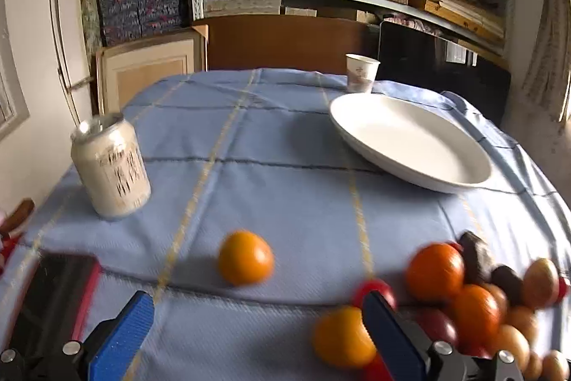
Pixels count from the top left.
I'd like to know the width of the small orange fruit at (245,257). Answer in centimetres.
~4.0 centimetres

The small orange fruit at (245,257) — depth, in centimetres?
~16.7 centimetres

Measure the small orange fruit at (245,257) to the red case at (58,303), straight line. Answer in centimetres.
~15.9 centimetres

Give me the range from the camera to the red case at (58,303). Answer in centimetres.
~15.8 centimetres

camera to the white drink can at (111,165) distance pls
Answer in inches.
~7.6 inches

